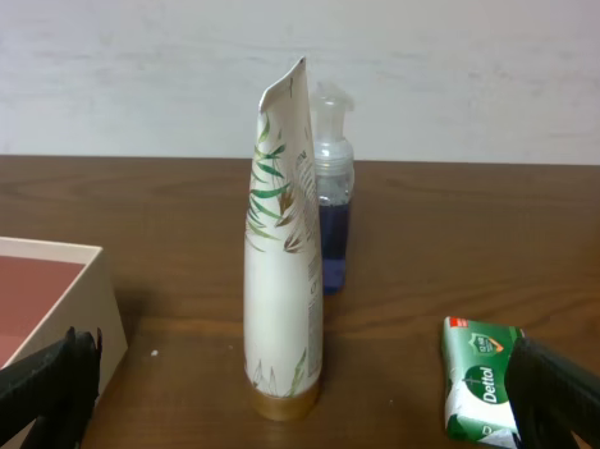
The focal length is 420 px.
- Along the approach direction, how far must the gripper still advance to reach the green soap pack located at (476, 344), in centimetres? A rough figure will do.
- Around 15 cm forward.
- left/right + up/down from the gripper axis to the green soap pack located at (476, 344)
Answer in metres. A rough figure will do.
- Go 0.12 m to the right and 0.13 m down.
